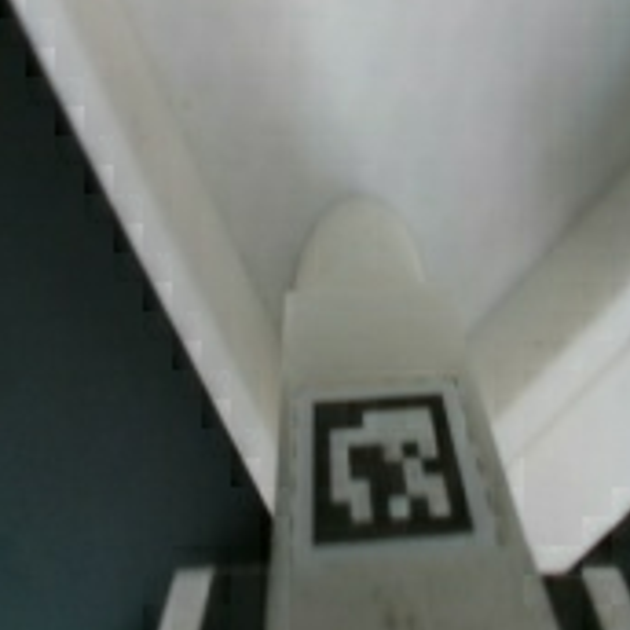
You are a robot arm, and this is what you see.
### is the point at (133, 456) more distant from the lens than the point at (459, 89)
[A] No [B] Yes
B

### Between the point at (111, 609) and the point at (613, 536), what's the distance?
[A] 13.9 centimetres [B] 9.2 centimetres
A

### What's the z-distance of the point at (126, 576) from the camera?
[A] 16.4 centimetres [B] 24.2 centimetres [C] 7.5 centimetres [D] 11.1 centimetres
A

